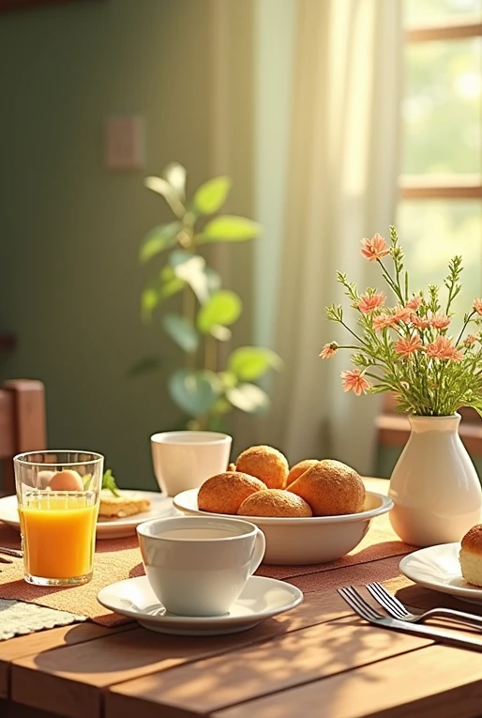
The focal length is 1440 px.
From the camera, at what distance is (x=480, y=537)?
1394 mm

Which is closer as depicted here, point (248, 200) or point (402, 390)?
point (402, 390)

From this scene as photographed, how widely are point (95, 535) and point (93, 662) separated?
0.37 meters

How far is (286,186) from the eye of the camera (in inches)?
116

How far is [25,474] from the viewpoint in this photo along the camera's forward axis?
1492mm

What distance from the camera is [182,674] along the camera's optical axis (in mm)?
1153

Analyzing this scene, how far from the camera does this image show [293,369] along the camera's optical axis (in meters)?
2.90

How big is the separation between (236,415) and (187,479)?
117 cm

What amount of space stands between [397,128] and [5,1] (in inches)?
42.7

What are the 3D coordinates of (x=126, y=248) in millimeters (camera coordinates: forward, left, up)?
(3190, 255, 246)

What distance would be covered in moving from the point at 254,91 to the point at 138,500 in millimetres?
1382

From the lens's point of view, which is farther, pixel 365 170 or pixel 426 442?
pixel 365 170

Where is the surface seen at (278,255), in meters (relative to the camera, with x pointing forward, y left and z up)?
(3.00, -0.08, 0.22)

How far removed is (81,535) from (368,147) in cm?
153

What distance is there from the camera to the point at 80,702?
1.13 metres

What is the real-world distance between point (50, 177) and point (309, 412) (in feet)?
3.00

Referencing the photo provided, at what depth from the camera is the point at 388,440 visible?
9.37 feet

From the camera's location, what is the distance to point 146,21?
3120mm

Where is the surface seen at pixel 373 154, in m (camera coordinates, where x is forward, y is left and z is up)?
(2.81, -0.26, 0.40)

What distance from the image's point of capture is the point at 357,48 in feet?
9.18
